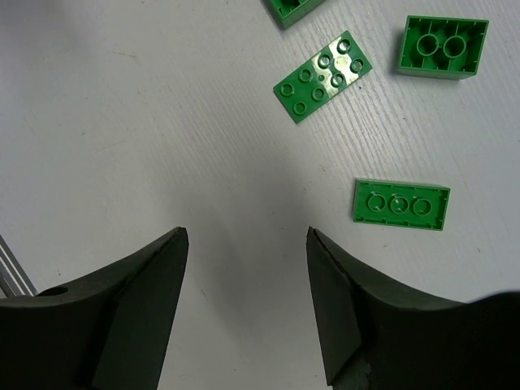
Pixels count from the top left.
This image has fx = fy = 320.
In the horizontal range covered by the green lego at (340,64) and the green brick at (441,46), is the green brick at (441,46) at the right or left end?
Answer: right
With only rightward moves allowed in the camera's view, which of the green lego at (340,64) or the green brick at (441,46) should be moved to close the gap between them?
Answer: the green lego
